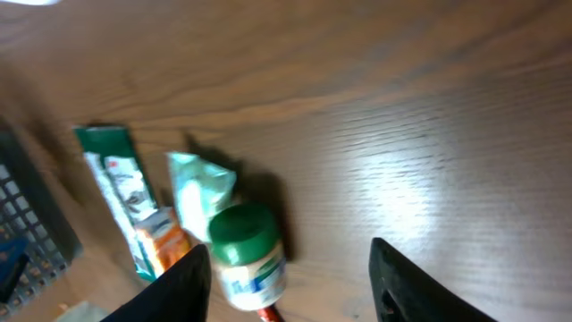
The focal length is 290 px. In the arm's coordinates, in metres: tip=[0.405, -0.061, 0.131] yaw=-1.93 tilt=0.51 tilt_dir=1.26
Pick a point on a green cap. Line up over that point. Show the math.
Green cap: at (243, 228)
Where the gripper would land: (382, 133)
Offset right in the picture ≈ -0.101 m
Offset up in the picture ≈ -0.099 m
Picture right, in the arm's axes = (cos(yaw), sin(yaw)) = (cos(-1.93), sin(-1.93)) = (-0.352, -0.936)
Picture up, in the arm's axes = (-sin(yaw), cos(yaw)) = (0.936, -0.352)
Move = offset right × picture right + offset up × picture up = -0.101 × (-0.352, -0.936) + (-0.099) × (0.936, -0.352) = (-0.057, 0.129) m
New position = tip + move = (0.405, -0.061) + (-0.057, 0.129) = (0.348, 0.068) m
Length of the move = √((-0.057)² + 0.129²) = 0.141 m
Lined up before the move (within 0.02 m)? 0.141 ≥ 0.02, so no
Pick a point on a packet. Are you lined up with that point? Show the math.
Packet: at (201, 180)
Where the gripper would land: (382, 133)
Offset right in the picture ≈ -0.161 m
Offset up in the picture ≈ -0.073 m
Picture right, in the arm's axes = (cos(yaw), sin(yaw)) = (cos(-1.93), sin(-1.93)) = (-0.352, -0.936)
Picture up, in the arm's axes = (-sin(yaw), cos(yaw)) = (0.936, -0.352)
Move = offset right × picture right + offset up × picture up = -0.161 × (-0.352, -0.936) + (-0.073) × (0.936, -0.352) = (-0.012, 0.176) m
New position = tip + move = (0.405, -0.061) + (-0.012, 0.176) = (0.393, 0.115) m
Length of the move = √((-0.012)² + 0.176²) = 0.176 m
Lined up (within 0.02 m)? 0.176 ≥ 0.02, so no
